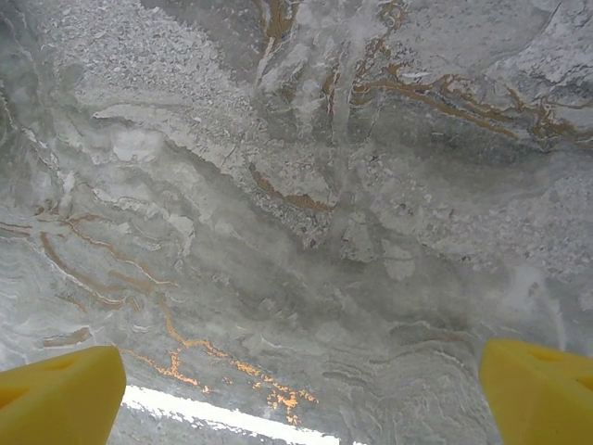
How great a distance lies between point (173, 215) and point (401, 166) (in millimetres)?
98

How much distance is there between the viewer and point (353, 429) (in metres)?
0.139

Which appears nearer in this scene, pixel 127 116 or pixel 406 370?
pixel 406 370

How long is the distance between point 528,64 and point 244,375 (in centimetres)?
16.8

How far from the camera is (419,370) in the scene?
0.451 ft

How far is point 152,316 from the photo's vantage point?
0.510ft

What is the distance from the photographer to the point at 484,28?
5.65 inches

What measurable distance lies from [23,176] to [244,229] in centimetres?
11.3

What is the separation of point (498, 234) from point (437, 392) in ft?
0.211

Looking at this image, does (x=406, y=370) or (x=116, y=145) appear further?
(x=116, y=145)

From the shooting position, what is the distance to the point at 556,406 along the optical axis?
0.218ft

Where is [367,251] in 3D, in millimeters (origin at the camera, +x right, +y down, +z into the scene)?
(28, 11, 144)

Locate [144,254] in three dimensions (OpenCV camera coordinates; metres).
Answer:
(-0.067, 0.014, 0.158)

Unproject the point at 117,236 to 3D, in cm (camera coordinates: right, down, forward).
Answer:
(-8.1, 0.6, 16.1)

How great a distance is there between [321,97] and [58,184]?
127 mm

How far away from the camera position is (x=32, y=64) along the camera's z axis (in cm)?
17.5

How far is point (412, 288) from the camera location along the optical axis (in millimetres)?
140

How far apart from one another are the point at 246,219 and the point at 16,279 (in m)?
0.114

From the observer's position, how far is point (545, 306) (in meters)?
0.132

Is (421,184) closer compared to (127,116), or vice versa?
(421,184)

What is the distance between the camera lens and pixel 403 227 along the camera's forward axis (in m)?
0.142
